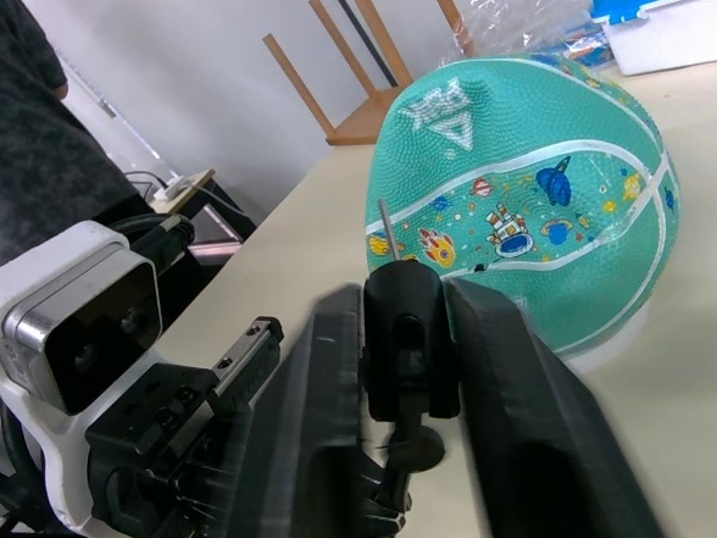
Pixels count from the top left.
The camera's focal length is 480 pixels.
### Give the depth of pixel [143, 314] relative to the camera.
approximately 7.0 inches

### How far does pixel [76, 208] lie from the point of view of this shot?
approximately 34.2 inches

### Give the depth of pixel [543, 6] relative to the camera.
approximately 22.0 inches

